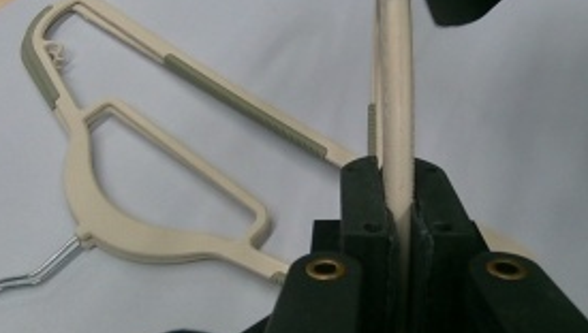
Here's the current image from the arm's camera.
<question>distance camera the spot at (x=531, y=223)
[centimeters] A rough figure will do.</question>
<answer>I'd say 24 centimeters.</answer>
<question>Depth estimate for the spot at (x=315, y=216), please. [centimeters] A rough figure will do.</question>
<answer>The spot at (x=315, y=216) sits about 26 centimeters away.</answer>
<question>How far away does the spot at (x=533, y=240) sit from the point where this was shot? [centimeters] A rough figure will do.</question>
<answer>The camera is 23 centimeters from the spot at (x=533, y=240).</answer>
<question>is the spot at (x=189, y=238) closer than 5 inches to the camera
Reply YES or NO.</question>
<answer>NO</answer>
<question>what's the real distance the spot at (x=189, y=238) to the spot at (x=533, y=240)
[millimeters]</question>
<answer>It's about 183 millimeters.</answer>
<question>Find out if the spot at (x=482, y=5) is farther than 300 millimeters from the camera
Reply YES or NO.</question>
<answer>NO</answer>
